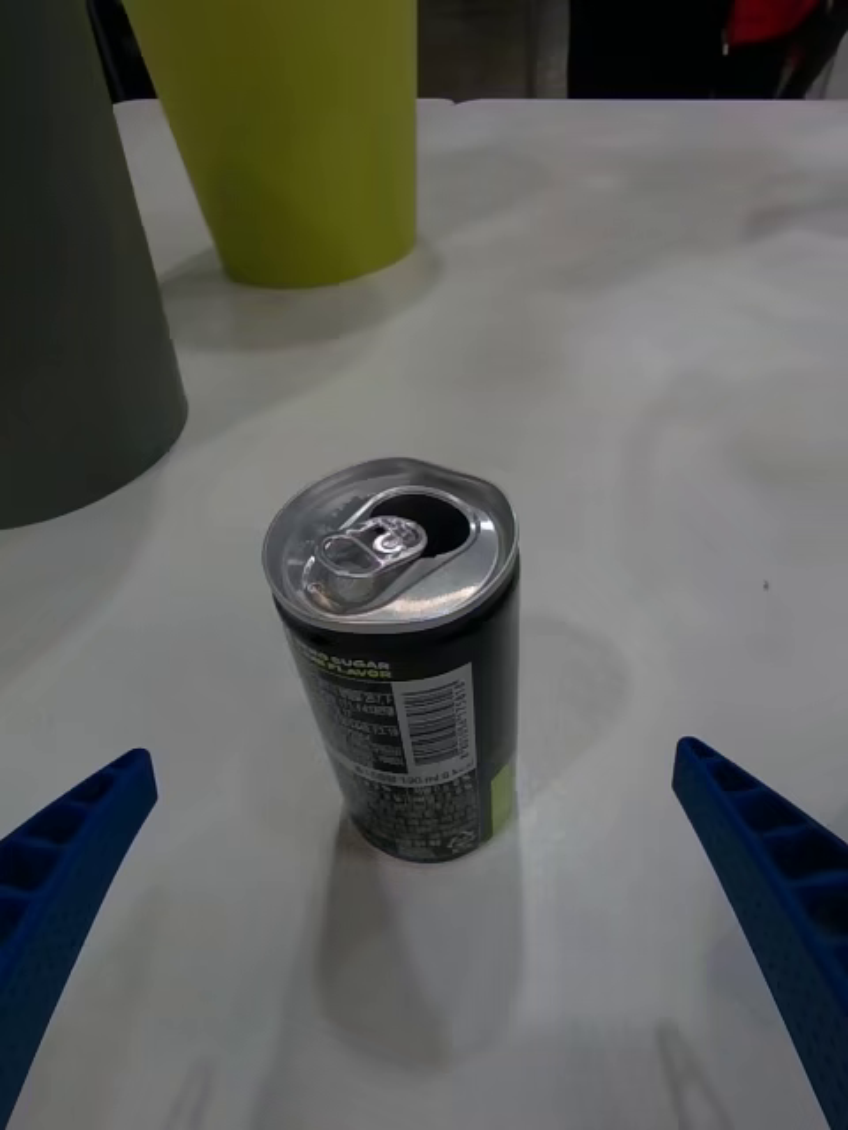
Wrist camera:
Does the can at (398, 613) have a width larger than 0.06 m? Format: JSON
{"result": false}
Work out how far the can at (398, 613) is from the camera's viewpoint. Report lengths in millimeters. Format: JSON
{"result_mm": 130}
